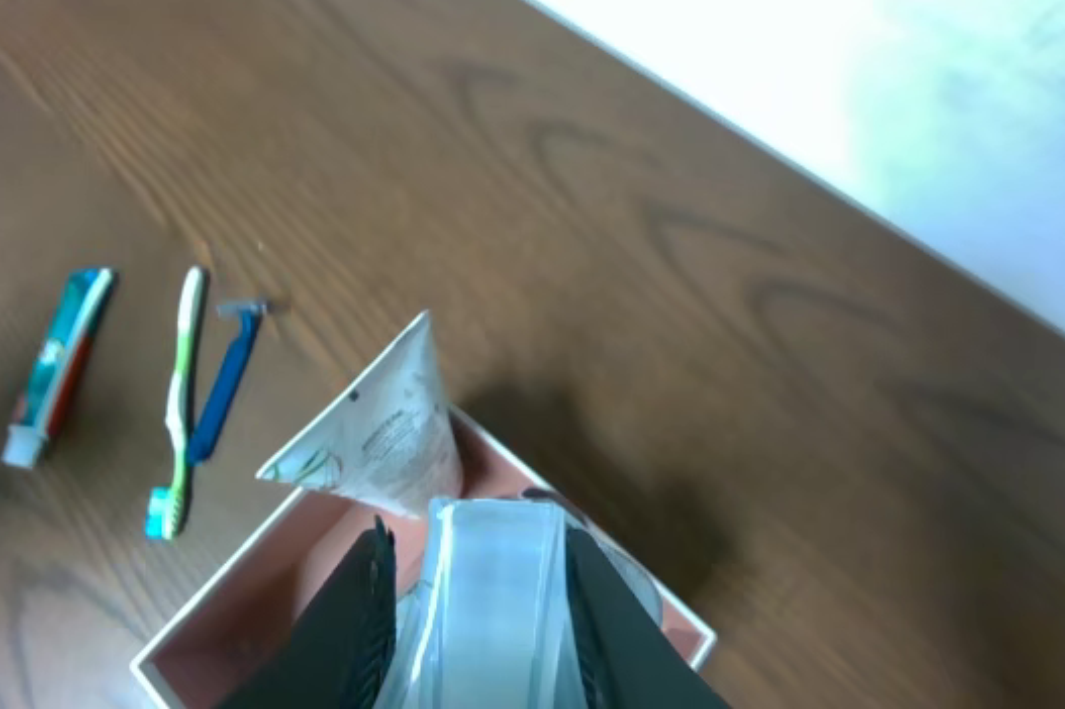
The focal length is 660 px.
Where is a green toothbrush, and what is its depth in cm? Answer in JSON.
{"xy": [168, 503], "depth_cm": 40.8}
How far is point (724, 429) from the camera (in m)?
0.414
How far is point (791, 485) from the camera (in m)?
0.399
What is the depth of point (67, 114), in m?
0.539
